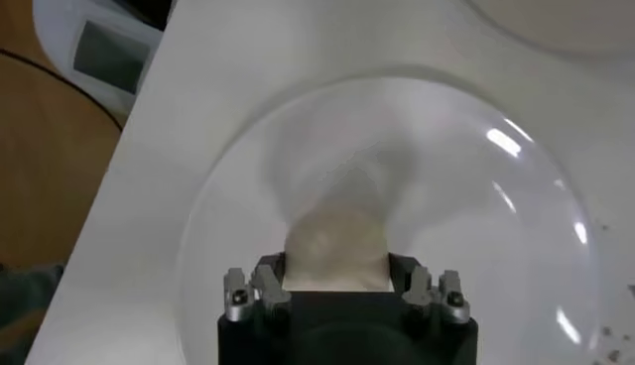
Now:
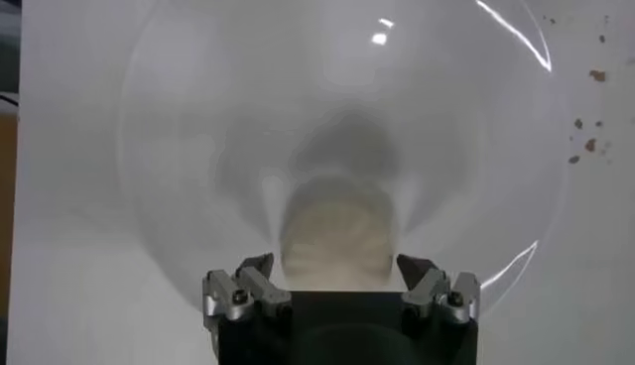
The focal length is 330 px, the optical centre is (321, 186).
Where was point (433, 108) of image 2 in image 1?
[470, 274]
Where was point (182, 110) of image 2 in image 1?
[246, 210]
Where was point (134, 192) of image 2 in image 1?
[181, 272]
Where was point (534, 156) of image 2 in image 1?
[554, 348]
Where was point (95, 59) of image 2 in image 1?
[188, 140]
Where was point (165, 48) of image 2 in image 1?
[251, 155]
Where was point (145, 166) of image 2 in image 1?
[199, 250]
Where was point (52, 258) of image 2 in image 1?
[89, 301]
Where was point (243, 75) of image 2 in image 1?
[309, 195]
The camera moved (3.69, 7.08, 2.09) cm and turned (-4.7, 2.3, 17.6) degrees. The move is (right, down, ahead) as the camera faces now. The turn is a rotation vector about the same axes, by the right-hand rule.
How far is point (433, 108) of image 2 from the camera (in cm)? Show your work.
Match in image 1: (470, 274)
Lens distortion: small
Without the rotation = (470, 274) rotated by (4.7, -2.3, -17.6) degrees = (468, 199)
Disparity in y = 199 - 108 = 91 px
Pixels from centre = 199 - 186 = 13 px
Depth = (focal length * move down - pixels from centre * move ahead) / disparity = (330 * 7.08 - 13 * 2.09) / 91 = (2336.4 - 27.17) / 91 = 2309.23 / 91 = 25.4 cm
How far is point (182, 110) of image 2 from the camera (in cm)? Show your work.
Match in image 1: (246, 210)
Lens distortion: small
Without the rotation = (246, 210) rotated by (4.7, -2.3, -17.6) degrees = (239, 207)
Disparity in y = 207 - 110 = 97 px
Pixels from centre = 207 - 186 = 21 px
Depth = (focal length * move down - pixels from centre * move ahead) / disparity = (330 * 7.08 - 21 * 2.09) / 97 = (2336.4 - 43.89) / 97 = 2292.51 / 97 = 23.6 cm
